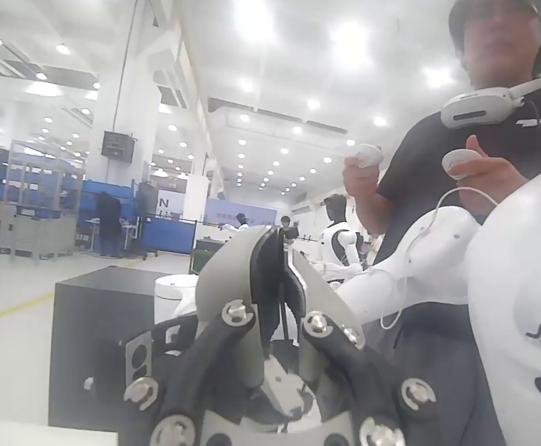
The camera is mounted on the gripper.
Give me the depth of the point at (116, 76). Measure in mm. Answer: 6004 mm
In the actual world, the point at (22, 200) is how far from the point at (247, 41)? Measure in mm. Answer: 5191 mm
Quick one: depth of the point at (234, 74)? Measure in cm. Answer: 688.4 cm
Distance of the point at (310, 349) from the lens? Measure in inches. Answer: 3.3 in
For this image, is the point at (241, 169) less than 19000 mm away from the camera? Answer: yes
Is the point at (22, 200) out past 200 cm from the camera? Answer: yes
